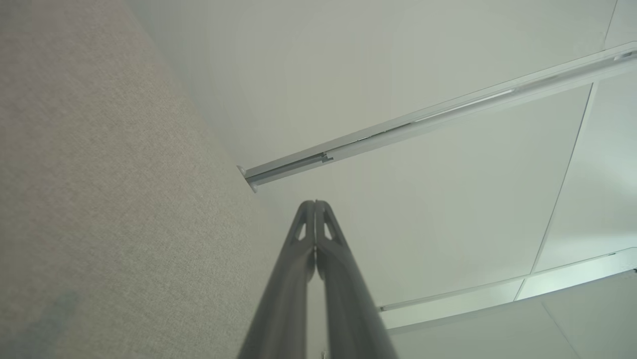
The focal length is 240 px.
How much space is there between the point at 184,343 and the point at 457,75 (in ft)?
2.187

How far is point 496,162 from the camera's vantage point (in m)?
0.703

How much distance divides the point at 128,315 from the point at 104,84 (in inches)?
6.37

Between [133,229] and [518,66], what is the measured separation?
0.763 m

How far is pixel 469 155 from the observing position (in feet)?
2.258

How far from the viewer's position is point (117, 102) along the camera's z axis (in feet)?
0.602

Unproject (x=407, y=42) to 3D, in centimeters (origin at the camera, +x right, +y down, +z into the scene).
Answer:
(18.9, -28.3, 52.0)

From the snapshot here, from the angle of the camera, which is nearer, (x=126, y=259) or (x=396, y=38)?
(x=126, y=259)

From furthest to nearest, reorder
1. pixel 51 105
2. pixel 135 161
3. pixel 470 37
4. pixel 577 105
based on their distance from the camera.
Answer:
pixel 577 105 → pixel 470 37 → pixel 135 161 → pixel 51 105

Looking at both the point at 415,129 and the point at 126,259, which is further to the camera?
the point at 415,129

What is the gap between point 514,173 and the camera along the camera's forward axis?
726 millimetres

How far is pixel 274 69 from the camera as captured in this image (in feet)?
1.782

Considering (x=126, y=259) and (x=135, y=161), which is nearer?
(x=126, y=259)

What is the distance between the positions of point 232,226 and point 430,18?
21.32 inches

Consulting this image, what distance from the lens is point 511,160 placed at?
69.8cm

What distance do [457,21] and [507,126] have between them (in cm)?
31.8

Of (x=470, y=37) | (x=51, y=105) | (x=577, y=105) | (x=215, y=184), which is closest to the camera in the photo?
(x=51, y=105)

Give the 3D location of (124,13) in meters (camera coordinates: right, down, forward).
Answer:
(-0.185, -0.155, 0.224)

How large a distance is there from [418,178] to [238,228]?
0.588m

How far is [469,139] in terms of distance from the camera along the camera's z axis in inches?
26.00

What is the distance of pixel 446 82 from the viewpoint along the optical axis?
1.867ft

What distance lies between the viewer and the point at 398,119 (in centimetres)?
62.9

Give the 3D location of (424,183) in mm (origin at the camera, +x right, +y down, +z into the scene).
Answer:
(320, 27, 744)
